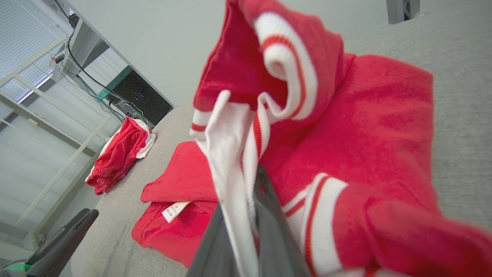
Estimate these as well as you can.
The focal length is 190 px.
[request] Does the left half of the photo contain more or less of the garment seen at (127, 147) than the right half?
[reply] More
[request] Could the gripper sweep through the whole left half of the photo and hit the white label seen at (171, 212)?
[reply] Yes
